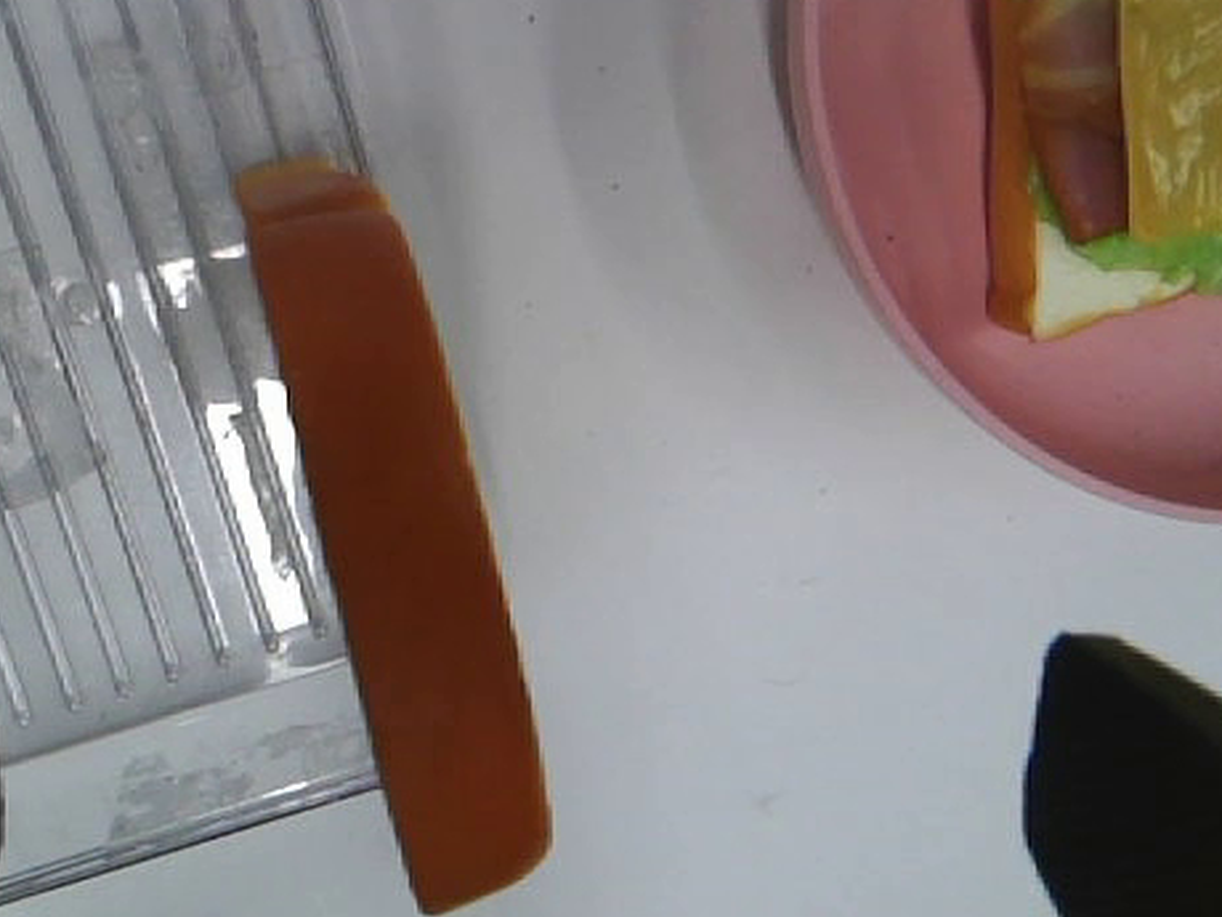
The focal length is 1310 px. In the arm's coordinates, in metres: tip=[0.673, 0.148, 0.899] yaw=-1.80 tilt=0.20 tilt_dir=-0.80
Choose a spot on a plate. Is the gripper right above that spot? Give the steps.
Plate: at (1194, 407)
Going straight down, the gripper lands at: (476, 608)
Gap right in the image: about 0.177 m
Gap up in the image: about -0.004 m
Image right, in the arm's axes = (cos(yaw), sin(yaw)) = (cos(-1.80), sin(-1.80)) = (-0.227, -0.974)
Image up, in the arm's axes = (-sin(yaw), cos(yaw)) = (0.974, -0.227)
Move = gap right * image right + gap up * image up = 0.177 * (-0.227, -0.974) + (-0.004) * (0.974, -0.227) = (-0.044, -0.171) m
Goal = tip + move = (0.673, 0.148) + (-0.044, -0.171) = (0.629, -0.023) m
Length of the move = sqrt((-0.044)^2 + (-0.171)^2) = 0.177 m
Lined up (within 0.02 m)? 0.177 >= 0.02, so no
